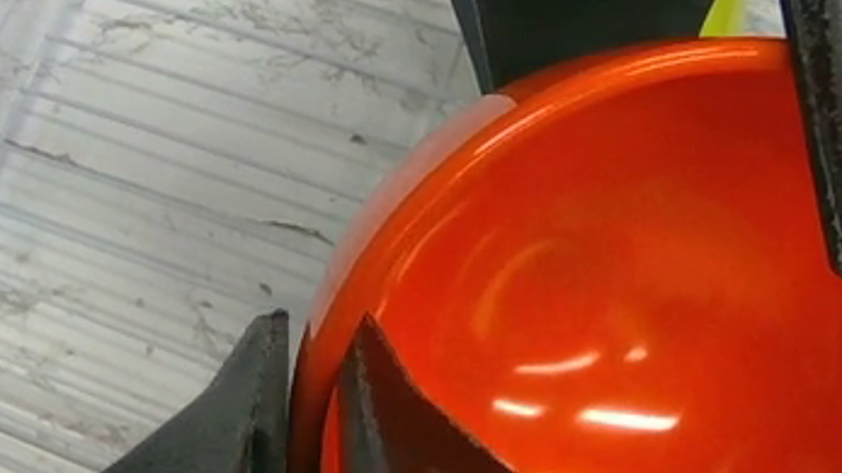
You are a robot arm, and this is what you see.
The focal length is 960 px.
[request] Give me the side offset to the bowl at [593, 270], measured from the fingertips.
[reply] About 51 millimeters to the right.
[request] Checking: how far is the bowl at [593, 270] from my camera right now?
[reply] I'd estimate 173 millimeters.
